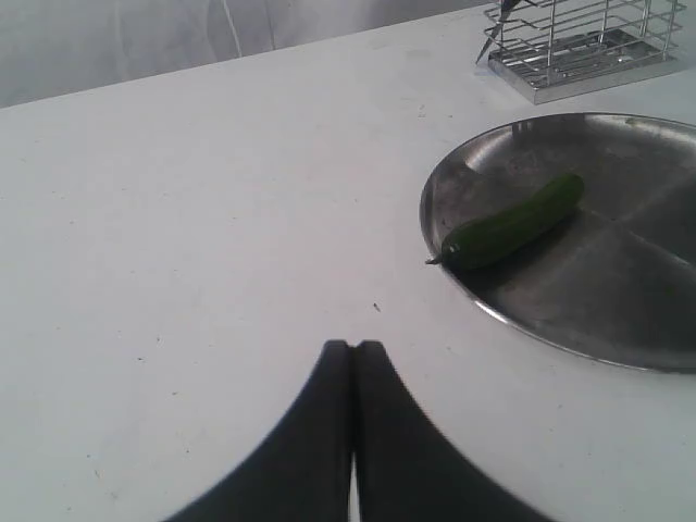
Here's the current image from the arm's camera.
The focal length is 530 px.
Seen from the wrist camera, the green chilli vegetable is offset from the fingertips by 3.9 inches to the right.
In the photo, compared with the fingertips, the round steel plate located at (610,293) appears higher.
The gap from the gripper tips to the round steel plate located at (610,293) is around 9.5 inches.
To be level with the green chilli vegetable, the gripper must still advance 8.3 inches.
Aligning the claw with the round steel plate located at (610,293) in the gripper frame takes 5.9 inches to the right and 2.6 inches down.
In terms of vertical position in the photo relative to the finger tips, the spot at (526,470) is further down.
